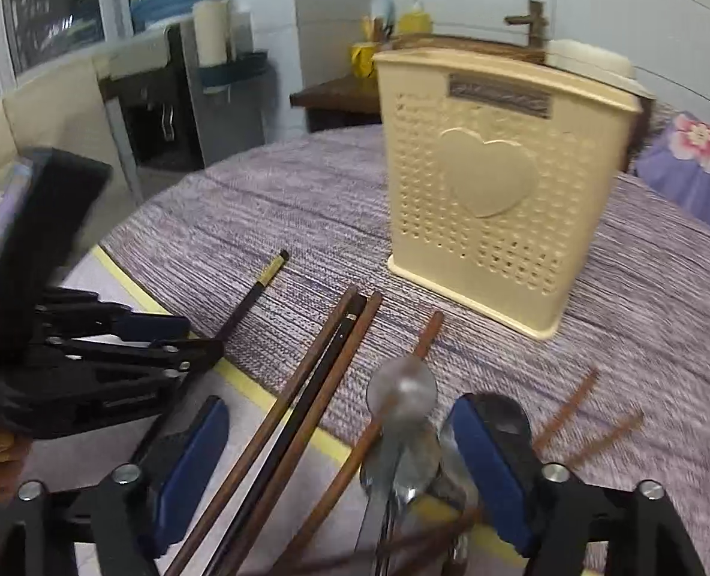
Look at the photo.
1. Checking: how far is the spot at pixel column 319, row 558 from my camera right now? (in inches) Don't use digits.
five inches
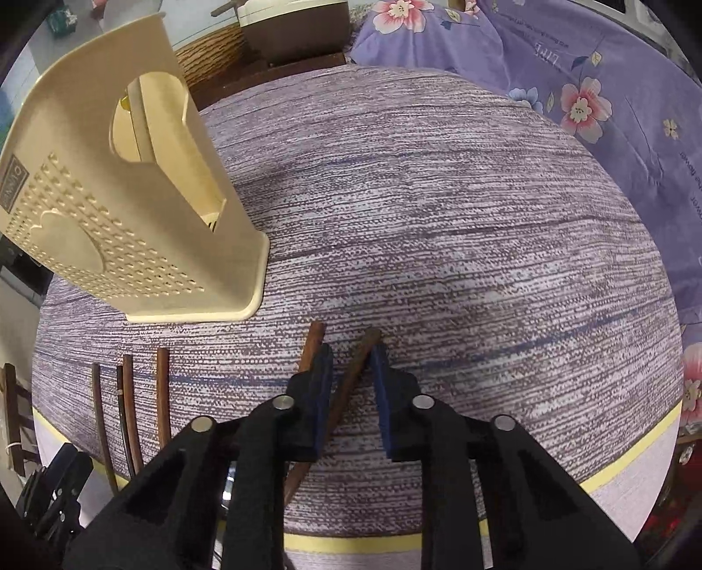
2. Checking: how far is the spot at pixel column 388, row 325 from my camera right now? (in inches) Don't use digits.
five inches
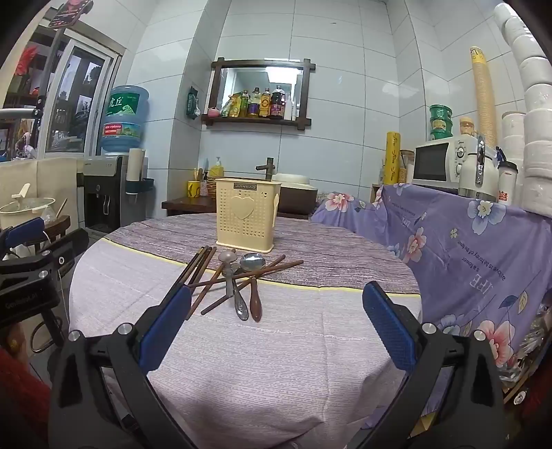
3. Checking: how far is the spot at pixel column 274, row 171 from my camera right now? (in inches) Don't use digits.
fifty-seven inches
